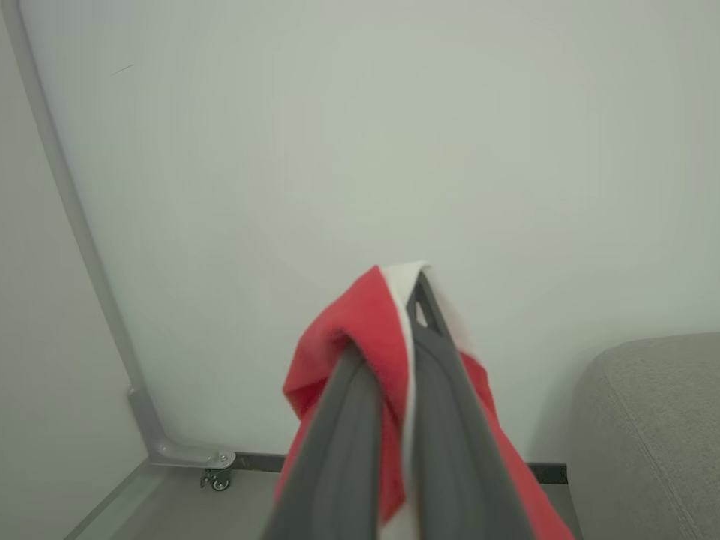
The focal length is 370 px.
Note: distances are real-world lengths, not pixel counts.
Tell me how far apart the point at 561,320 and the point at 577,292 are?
4.9cm

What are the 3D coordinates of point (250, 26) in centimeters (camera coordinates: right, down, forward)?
(-15.7, -34.8, 53.5)

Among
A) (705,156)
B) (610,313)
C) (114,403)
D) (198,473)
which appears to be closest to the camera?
(705,156)

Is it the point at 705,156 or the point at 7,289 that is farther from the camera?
the point at 7,289

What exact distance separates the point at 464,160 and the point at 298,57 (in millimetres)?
276

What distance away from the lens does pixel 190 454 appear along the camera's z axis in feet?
2.63

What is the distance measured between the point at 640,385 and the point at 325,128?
513mm

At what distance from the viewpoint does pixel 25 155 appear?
25.88 inches

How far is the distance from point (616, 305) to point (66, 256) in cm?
93.3

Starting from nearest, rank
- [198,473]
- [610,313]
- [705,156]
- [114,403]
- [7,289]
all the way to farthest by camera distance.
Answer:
1. [705,156]
2. [610,313]
3. [7,289]
4. [114,403]
5. [198,473]

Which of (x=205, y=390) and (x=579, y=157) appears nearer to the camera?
(x=579, y=157)

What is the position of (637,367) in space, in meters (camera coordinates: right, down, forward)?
(0.316, 0.111, 0.407)

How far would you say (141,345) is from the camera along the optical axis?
80.3cm

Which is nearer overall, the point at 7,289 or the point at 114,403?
the point at 7,289

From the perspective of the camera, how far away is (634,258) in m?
0.48

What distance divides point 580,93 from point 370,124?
0.27 metres

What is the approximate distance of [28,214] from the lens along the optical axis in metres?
0.66

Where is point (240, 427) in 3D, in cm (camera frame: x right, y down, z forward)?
(-25.4, 33.6, 81.0)

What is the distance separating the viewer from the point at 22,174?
2.134 ft

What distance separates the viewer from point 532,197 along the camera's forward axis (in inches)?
19.69

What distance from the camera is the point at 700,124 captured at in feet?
1.36

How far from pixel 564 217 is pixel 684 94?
0.19 meters

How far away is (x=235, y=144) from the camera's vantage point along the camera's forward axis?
1.981 feet
